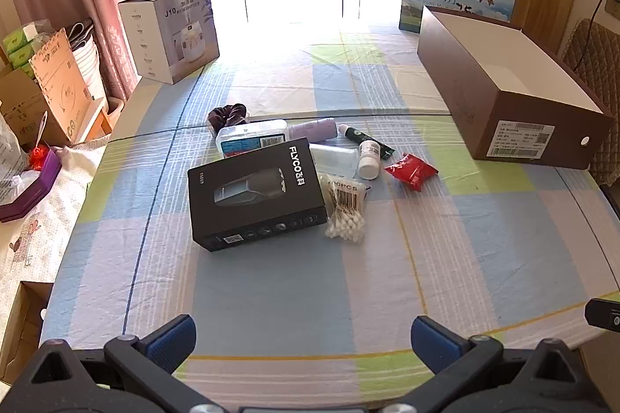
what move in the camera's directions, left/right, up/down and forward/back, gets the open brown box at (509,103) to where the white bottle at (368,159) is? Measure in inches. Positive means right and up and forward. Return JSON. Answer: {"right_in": -7.0, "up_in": -2.9, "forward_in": 2.0}
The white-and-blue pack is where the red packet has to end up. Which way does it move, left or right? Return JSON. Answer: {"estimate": "left"}
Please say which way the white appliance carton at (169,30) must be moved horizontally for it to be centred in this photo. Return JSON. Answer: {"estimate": "right"}
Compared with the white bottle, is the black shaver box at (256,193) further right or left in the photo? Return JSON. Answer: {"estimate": "left"}
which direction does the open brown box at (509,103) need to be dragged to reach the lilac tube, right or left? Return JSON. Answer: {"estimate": "left"}
